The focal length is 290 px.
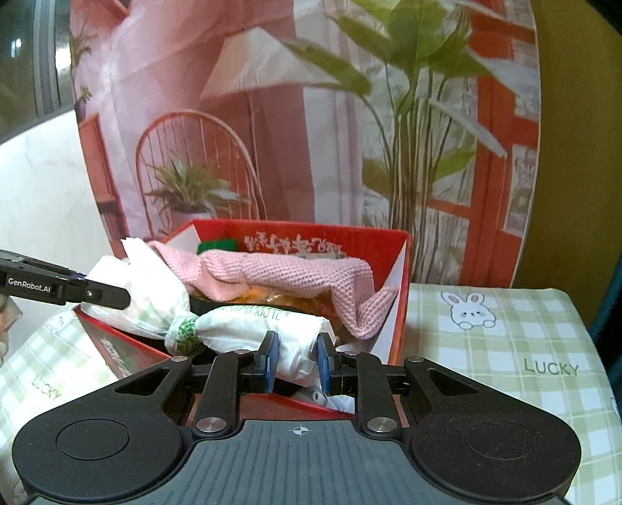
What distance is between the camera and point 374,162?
0.452 meters

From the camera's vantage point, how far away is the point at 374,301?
23.8 centimetres

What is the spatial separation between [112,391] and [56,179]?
125.7 cm

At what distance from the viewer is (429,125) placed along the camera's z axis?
0.376 metres

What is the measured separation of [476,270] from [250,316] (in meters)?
0.466

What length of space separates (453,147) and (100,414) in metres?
0.492

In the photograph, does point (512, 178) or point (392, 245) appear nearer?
point (392, 245)

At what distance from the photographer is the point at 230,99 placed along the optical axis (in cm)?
49.0

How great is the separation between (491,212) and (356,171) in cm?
24.5

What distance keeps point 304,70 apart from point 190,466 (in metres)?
0.526

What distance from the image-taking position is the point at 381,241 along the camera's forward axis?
32.1 centimetres

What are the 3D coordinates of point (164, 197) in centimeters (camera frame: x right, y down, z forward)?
(-36.0, -19.8, 71.3)

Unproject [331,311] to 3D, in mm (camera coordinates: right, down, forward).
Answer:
(29, 35, 243)

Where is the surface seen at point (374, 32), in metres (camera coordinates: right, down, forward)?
(0.122, -0.372, 0.326)

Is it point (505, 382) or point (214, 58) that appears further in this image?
point (214, 58)

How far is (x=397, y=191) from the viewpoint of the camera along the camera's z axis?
45.9cm

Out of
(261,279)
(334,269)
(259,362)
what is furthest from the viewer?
(261,279)

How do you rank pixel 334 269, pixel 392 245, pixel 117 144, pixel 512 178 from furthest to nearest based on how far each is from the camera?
pixel 117 144
pixel 512 178
pixel 392 245
pixel 334 269

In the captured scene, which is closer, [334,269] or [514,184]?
[334,269]

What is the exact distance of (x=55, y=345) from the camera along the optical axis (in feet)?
1.246

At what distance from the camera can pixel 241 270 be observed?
11.24 inches

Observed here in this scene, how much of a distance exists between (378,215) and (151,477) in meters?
0.510

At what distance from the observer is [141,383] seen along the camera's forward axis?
7.2 cm
